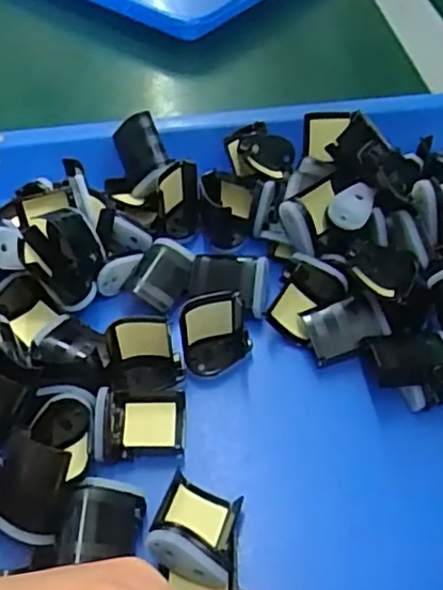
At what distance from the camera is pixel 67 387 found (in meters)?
0.302

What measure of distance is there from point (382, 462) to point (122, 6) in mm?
502

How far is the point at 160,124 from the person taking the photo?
16.89 inches

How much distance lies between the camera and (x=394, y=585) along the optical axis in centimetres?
26.1

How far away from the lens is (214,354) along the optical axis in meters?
0.339

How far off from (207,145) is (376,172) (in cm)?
11.4

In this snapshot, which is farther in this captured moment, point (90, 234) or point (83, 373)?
point (90, 234)

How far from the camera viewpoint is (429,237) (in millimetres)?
353

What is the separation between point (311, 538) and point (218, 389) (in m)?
0.087

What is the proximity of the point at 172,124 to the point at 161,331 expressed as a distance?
17.6 centimetres

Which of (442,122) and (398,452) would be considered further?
(442,122)

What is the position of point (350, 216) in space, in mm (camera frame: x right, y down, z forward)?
(70, -42, 354)

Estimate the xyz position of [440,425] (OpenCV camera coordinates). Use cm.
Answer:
(10.6, 6.4, 30.9)

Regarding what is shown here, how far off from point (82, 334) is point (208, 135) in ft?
0.543

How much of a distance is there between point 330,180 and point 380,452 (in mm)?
152

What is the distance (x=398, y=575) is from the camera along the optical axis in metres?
0.263

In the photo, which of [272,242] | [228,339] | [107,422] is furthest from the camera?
[272,242]

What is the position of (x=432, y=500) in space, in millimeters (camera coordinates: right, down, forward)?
(96, 93, 286)

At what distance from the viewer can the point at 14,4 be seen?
67.2cm

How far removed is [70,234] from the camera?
35.1 centimetres

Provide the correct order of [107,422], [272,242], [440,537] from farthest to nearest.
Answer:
[272,242] > [107,422] > [440,537]

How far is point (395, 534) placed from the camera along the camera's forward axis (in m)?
0.277

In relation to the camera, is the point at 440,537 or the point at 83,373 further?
the point at 83,373
